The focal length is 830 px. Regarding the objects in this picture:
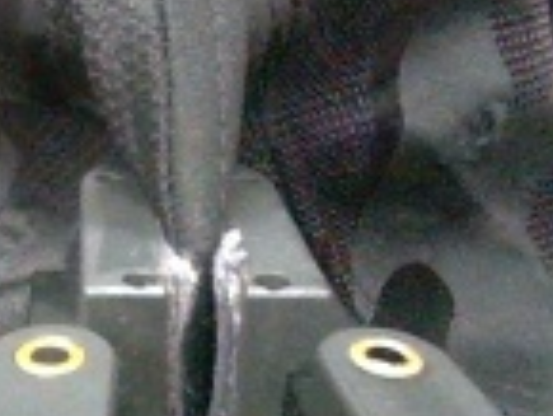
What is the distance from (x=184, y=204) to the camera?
0.312ft

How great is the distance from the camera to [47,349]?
2.92 inches

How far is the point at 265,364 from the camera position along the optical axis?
0.281 ft

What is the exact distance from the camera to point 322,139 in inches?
5.14

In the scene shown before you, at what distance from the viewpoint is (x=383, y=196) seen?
14.0 centimetres

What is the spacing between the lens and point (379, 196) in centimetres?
13.9
